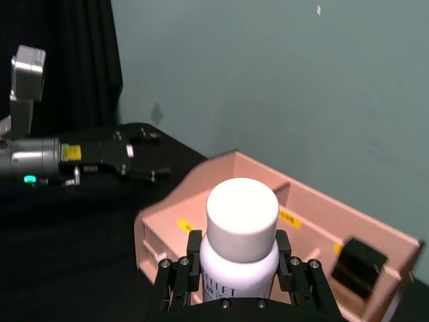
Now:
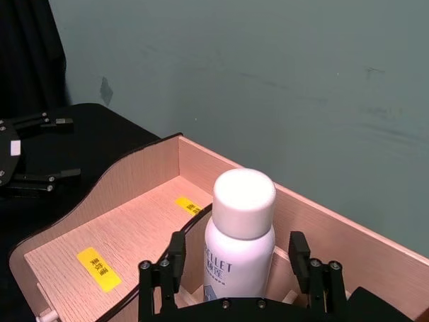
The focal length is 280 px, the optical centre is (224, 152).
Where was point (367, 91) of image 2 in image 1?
[369, 128]
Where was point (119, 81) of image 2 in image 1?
[171, 107]
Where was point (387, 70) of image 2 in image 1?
[383, 114]
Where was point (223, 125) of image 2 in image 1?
[259, 147]
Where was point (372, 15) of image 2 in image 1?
[373, 78]
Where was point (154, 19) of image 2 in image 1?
[209, 63]
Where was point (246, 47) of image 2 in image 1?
[282, 90]
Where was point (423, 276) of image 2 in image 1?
[397, 241]
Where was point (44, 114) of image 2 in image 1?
[142, 129]
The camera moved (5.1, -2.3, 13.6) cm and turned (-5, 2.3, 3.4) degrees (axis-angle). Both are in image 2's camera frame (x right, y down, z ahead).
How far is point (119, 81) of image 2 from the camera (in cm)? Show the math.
Match in image 1: (171, 107)
Lens distortion: small
With the camera's turn undone = (171, 107) rotated by (5, -2.3, -3.4) degrees = (155, 85)
Parallax in x = 155 - 119 = 36 px
Pixels from centre = 155 - 224 = -69 px
Depth = (focal length · move right - pixels from centre · move ahead) / parallax = (280 · 5.1 - (-69) · 13.6) / 36 = (1428 - (-938.4)) / 36 = 2366.4 / 36 = 65.7 cm
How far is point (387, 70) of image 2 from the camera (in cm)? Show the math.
Match in image 1: (383, 114)
Lens distortion: small
With the camera's turn undone = (383, 114) rotated by (5, -2.3, -3.4) degrees = (368, 81)
Parallax in x = 368 - 387 = -19 px
Pixels from centre = 368 - 224 = 144 px
Depth = (focal length · move right - pixels from centre · move ahead) / parallax = (280 · 5.1 - 144 · 13.6) / (-19) = (1428 - 1958.4) / (-19) = -530.4 / (-19) = 27.9 cm
